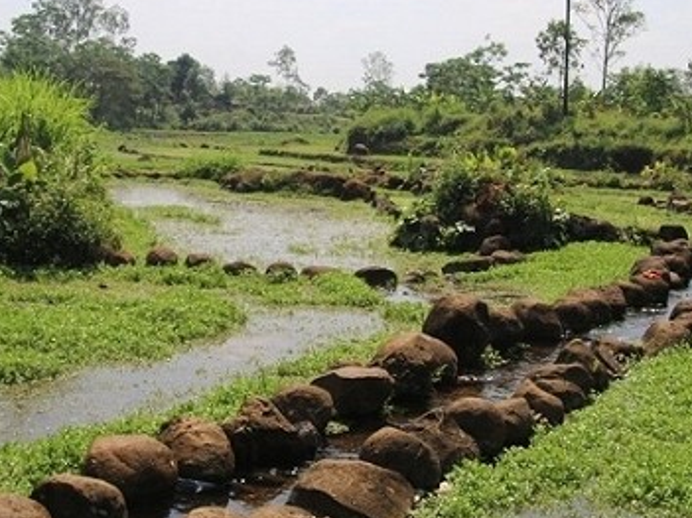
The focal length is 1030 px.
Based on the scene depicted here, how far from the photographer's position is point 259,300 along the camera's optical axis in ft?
47.7

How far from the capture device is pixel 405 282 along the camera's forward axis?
1700 cm

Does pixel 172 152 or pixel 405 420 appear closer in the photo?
pixel 405 420

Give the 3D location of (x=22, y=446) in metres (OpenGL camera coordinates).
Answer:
(-2.50, -1.44, -7.89)

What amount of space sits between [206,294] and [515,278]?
222 inches

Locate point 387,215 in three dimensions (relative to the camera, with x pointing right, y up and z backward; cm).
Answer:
(108, 116, -2737)

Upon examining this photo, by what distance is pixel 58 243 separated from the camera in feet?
51.9

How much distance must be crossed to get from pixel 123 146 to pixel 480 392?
44.5 metres

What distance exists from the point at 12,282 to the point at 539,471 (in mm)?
8752

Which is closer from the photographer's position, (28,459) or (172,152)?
(28,459)

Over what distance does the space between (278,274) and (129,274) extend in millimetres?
2310

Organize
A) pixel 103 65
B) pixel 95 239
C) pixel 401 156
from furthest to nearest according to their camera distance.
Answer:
pixel 103 65 > pixel 401 156 > pixel 95 239

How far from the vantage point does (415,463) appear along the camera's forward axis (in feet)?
25.7

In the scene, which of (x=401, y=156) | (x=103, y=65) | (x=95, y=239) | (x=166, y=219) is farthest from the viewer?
(x=103, y=65)

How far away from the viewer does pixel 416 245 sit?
21.4m

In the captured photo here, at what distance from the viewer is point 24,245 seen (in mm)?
15607

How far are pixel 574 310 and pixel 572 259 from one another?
5.48 metres

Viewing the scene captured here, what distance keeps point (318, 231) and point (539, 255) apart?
585cm

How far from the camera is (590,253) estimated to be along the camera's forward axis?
64.9 ft

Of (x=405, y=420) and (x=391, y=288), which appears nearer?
(x=405, y=420)

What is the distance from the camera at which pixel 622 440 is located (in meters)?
8.90

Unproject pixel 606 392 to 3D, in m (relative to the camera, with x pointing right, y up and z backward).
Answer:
(2.61, -1.34, -10.55)

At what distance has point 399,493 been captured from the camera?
7.34m
